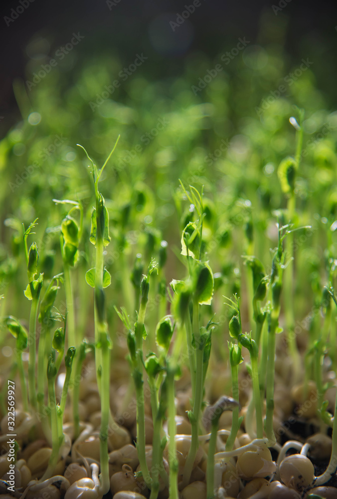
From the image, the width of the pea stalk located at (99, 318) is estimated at two millimetres.
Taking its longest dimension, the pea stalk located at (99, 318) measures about eighty millimetres.
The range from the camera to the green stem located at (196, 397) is one hundred twenty-seven millimetres.
